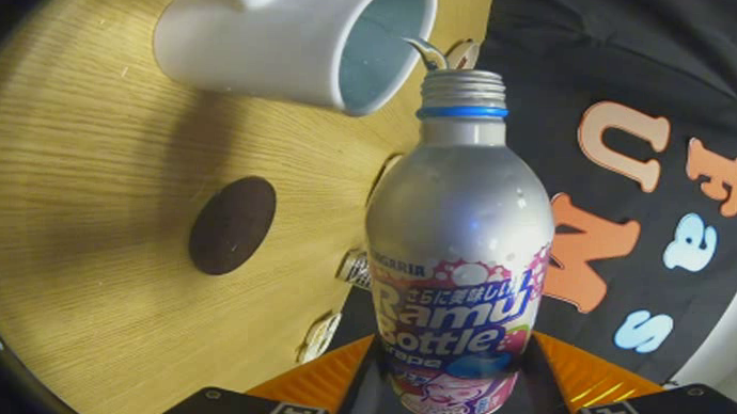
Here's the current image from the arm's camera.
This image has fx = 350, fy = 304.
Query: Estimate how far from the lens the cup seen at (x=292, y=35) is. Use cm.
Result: I'd say 10.2 centimetres.
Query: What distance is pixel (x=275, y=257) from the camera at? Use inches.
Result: 13.4 inches or so.
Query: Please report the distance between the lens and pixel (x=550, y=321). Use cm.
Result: Around 76.0 centimetres.
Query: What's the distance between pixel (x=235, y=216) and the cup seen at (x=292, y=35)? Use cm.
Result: About 17.5 centimetres.
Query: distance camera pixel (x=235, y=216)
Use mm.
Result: It's roughly 245 millimetres from the lens.
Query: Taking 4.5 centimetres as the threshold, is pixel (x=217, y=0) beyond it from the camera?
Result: yes
